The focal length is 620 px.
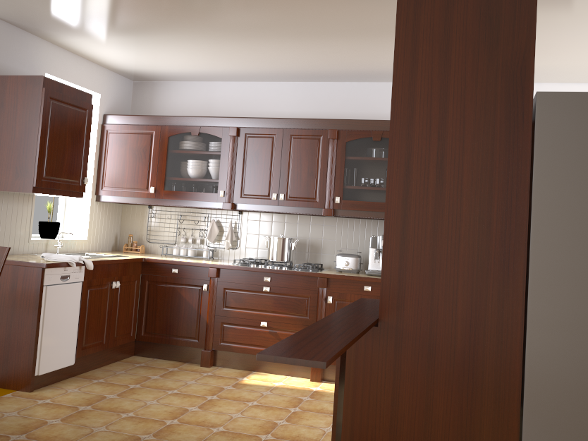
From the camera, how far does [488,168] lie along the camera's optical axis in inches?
97.6

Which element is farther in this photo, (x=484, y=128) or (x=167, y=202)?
(x=167, y=202)

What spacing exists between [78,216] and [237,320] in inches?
68.1

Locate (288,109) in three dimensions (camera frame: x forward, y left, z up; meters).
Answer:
(5.54, 0.05, 1.00)

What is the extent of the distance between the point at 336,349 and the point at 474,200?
98 centimetres

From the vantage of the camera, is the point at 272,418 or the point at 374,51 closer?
the point at 272,418

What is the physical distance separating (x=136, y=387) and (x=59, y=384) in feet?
1.63

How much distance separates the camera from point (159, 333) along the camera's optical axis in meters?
5.17

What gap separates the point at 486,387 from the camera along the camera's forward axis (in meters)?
2.46

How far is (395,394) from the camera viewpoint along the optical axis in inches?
101

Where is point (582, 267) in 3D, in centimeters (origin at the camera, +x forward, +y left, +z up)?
(238, -110, -18)

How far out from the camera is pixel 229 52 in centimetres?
471

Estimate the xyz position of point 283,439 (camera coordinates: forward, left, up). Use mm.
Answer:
(3449, 54, -1182)

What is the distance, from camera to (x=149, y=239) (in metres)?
5.87

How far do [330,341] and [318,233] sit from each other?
3.45 m

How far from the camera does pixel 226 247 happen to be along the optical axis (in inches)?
219

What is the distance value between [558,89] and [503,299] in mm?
3096

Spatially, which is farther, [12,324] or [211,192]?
[211,192]

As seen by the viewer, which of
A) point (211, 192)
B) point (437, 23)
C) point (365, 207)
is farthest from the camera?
point (211, 192)

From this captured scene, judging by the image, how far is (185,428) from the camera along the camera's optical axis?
3533 mm

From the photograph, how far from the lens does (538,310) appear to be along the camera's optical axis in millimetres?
2417

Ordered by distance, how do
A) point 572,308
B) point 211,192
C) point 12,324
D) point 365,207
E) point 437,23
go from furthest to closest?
point 211,192, point 365,207, point 12,324, point 437,23, point 572,308

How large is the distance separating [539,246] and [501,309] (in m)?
0.29
